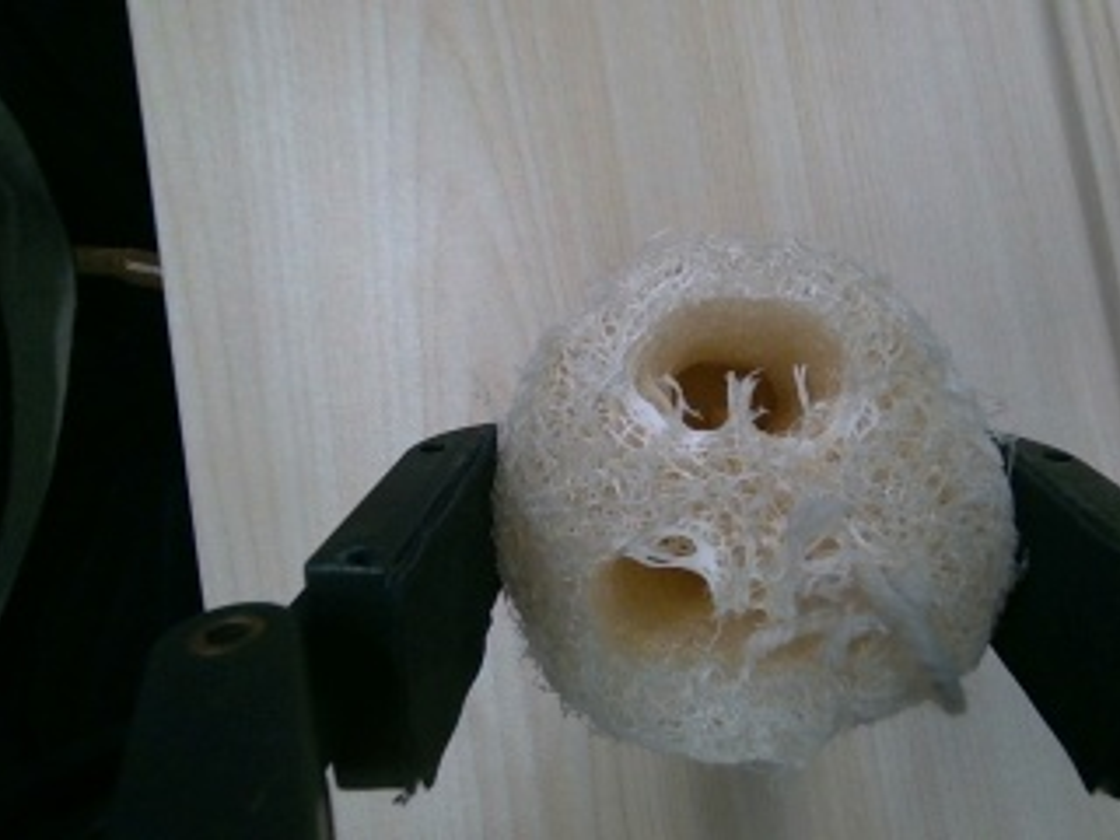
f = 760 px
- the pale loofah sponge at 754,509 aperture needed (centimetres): 5.6
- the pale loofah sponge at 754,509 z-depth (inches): 3.1
